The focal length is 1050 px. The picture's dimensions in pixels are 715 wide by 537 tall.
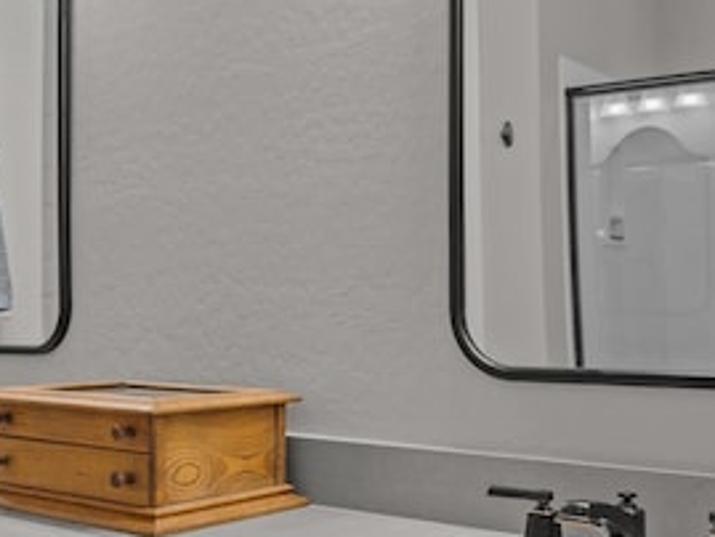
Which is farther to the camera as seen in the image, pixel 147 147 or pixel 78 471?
pixel 147 147

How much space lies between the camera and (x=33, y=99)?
2093 millimetres

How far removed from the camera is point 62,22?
2.04 metres

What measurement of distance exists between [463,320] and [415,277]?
0.33 ft

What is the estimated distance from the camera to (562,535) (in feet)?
4.07

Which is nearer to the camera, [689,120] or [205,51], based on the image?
[689,120]

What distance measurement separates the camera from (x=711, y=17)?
1.30m

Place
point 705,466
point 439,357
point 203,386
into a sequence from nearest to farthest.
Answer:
point 705,466 → point 439,357 → point 203,386

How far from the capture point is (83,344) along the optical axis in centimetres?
197

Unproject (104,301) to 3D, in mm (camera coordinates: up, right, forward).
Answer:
(-63, -475, 1941)

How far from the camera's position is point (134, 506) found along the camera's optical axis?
1.36 meters

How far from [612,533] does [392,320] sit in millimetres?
483

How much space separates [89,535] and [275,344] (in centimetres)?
47

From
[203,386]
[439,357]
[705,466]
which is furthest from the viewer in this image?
[203,386]

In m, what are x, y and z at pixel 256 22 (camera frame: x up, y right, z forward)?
(0.40, -0.17, 1.74)

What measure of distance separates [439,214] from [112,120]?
2.47ft

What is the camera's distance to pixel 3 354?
6.97ft

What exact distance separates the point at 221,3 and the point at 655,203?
32.9 inches

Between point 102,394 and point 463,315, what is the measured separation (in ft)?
1.92

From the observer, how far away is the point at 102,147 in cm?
196

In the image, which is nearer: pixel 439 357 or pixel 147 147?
pixel 439 357

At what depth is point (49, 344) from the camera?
203cm

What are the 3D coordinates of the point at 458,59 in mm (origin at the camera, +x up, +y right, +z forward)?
(285, 137, 1486)
